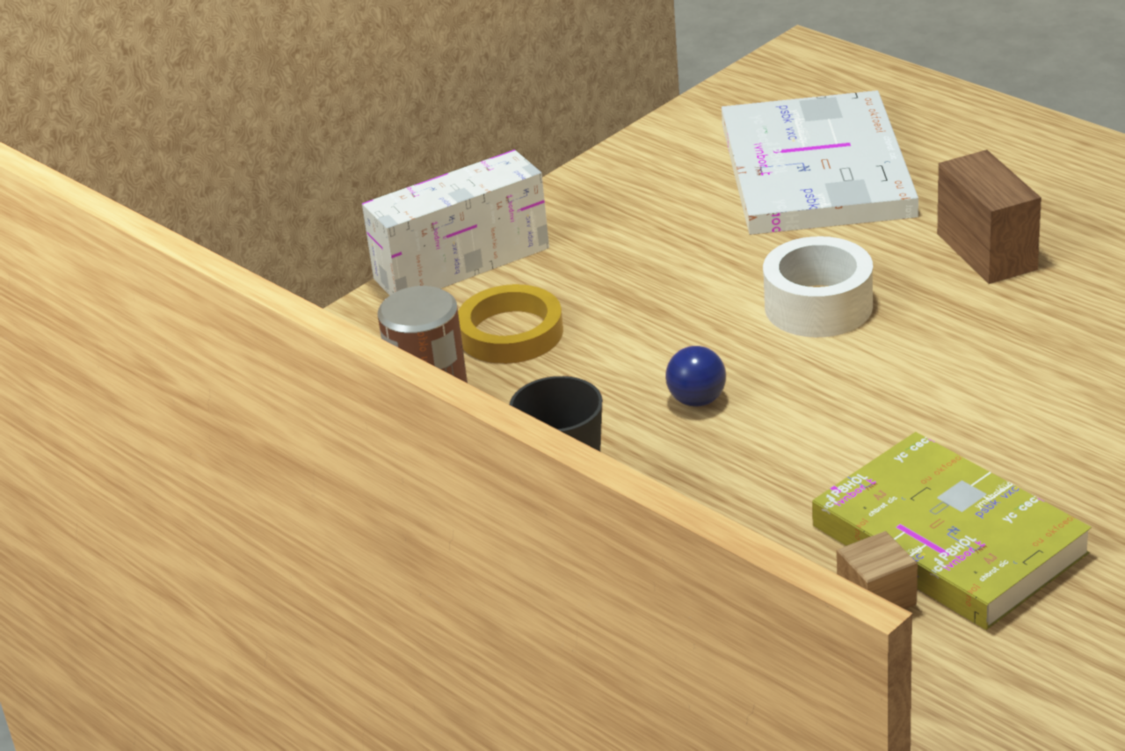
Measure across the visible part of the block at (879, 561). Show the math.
Actual size ≈ 6.3 cm
Edge pixels: (847, 545), (916, 581)
Apparent size = √((916 - 847)² + (581 - 545)²) = 78 px
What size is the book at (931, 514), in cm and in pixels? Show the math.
Actual size ≈ 19.5 cm
Edge pixels: (857, 469), (1046, 583)
Apparent size = √((1046 - 857)² + (583 - 469)²) = 221 px
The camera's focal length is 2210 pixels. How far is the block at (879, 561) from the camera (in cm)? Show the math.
Depth = focal length × actual size / apparent size = 2210 × 6.3 / 78 = 178.5 cm
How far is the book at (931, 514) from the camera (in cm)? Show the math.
Depth = focal length × actual size / apparent size = 2210 × 19.5 / 221 = 195.0 cm
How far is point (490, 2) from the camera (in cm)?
257.5
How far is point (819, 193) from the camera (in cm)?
230.2
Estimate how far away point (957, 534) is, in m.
1.84
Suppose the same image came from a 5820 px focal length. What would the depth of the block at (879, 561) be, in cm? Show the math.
Depth = focal length × actual size / apparent size = 5820 × 6.3 / 78 = 470.1 cm
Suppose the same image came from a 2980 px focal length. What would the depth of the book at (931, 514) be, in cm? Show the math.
Depth = focal length × actual size / apparent size = 2980 × 19.5 / 221 = 262.9 cm
